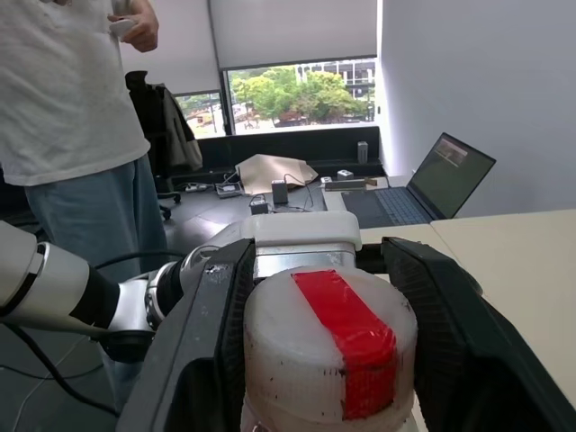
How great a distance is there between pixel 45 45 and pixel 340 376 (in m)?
0.92

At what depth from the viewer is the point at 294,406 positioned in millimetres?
66

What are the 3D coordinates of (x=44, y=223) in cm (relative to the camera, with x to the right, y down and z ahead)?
(-56.4, 1.5, 83.6)

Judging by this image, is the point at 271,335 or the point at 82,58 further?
the point at 82,58

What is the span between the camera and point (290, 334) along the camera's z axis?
6.9 cm

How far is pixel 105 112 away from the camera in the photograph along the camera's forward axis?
85.3cm

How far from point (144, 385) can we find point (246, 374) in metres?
0.02

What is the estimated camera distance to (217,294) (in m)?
0.07

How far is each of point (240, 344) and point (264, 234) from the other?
2.63 inches

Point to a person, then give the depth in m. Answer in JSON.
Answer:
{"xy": [76, 118], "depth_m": 0.809}

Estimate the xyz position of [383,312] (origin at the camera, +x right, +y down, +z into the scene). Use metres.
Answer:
(0.021, 0.020, 0.072)

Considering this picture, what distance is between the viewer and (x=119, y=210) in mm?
877

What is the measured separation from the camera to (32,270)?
0.26 meters

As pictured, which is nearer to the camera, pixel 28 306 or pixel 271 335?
pixel 271 335

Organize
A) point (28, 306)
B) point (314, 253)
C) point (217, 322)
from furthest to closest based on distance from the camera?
point (28, 306)
point (314, 253)
point (217, 322)

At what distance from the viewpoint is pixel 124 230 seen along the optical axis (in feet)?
2.92

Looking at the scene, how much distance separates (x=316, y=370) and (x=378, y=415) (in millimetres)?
15

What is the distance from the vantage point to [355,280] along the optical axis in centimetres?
8.3
